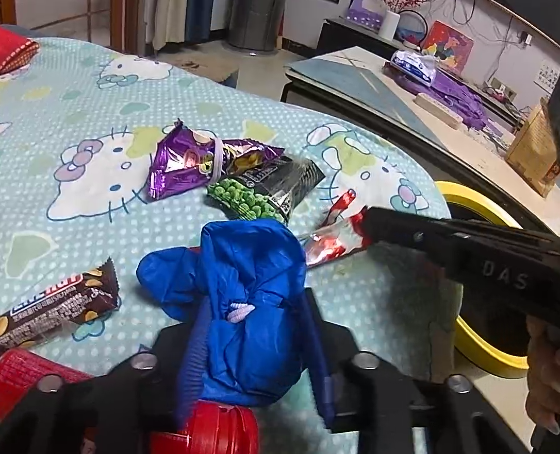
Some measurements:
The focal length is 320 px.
What's the camera depth reading for the purple snack bag at [195, 160]? Report lengths in metres.

0.183 metres

So how far away from us is the green-pea packet at [267, 193] in this picture? Report lengths in metres.

0.181 metres

1 metre: is the low table at [389, 99] farther than that from the camera? Write 1 for yes and 0 for no.

0

Tell me which of the red bottle at [200, 446] and the brown chocolate bar wrapper at [45, 312] sits nearer to the lens.

the red bottle

Give the depth of the spot at [275, 46] relative to the camera. Report lengths in metres.

2.280 metres

So how far away from us is the crumpled blue glove at [236, 281] in this picture? Report lengths in metres.

0.122 metres

What's the distance to the spot at [360, 411] from the camera position? Report lengths in metres.

0.064 metres

Is the spot at [119, 96] at a shallower depth than the spot at [151, 204]? Write 1 for yes and 0 for no.

0

